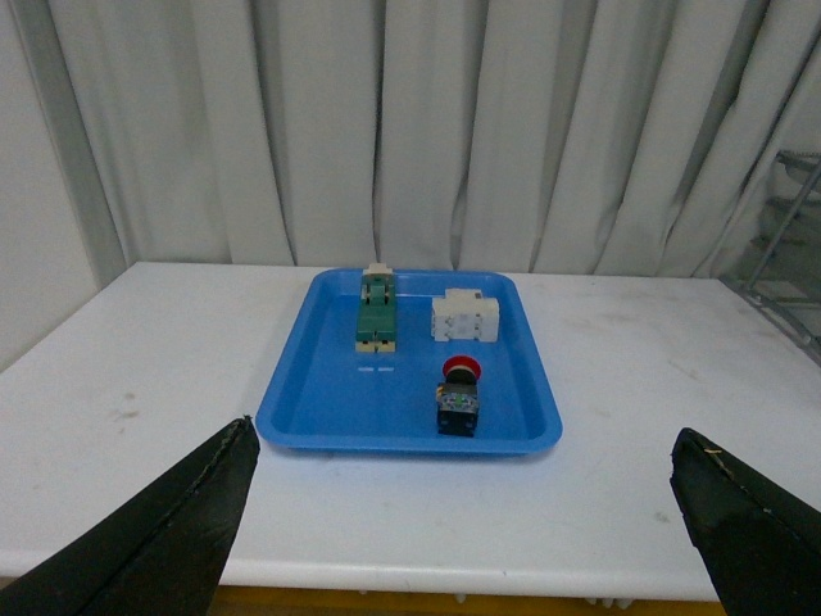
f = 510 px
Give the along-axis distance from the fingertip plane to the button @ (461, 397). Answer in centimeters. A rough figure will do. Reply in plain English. 28 cm in the pointing direction.
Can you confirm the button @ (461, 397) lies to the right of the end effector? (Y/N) Y
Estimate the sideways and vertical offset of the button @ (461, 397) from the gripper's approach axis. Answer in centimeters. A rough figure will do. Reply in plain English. The gripper should go 4 cm to the right and 22 cm down.
